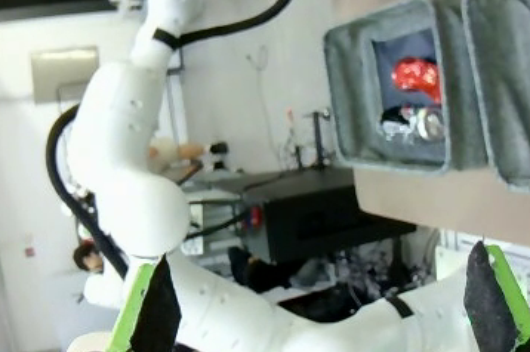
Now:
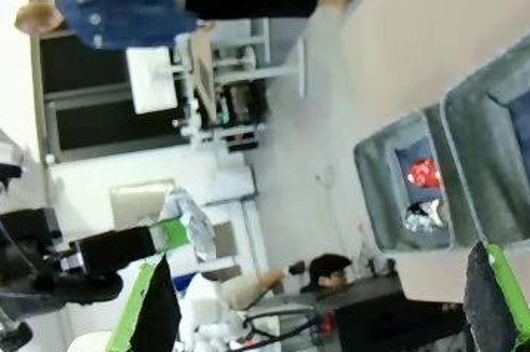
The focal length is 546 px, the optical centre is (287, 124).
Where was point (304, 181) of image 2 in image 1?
[233, 58]
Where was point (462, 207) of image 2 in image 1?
[462, 124]
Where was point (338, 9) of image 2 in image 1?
out of view
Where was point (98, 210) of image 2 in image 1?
[18, 75]
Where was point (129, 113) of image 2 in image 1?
out of view
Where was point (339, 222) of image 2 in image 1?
[268, 106]
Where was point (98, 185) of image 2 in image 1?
[20, 49]
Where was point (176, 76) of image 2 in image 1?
out of view
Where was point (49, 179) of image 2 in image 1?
out of view
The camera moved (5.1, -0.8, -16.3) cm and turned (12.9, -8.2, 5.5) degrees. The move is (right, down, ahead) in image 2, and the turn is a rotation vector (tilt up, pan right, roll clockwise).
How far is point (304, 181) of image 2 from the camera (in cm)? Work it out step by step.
Same point in image 1: (233, 58)
Lens distortion: small
Corrected for the turn = (233, 58) rotated by (-12.9, 8.2, -5.5) degrees = (311, 183)
Parallax in x = 311 - 304 = 7 px, too small to triangulate
Estimated depth ≈ 469.8 cm
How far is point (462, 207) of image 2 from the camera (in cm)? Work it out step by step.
Same point in image 1: (462, 124)
Lens distortion: too large to triangulate
Estimated depth ≈ 73.7 cm
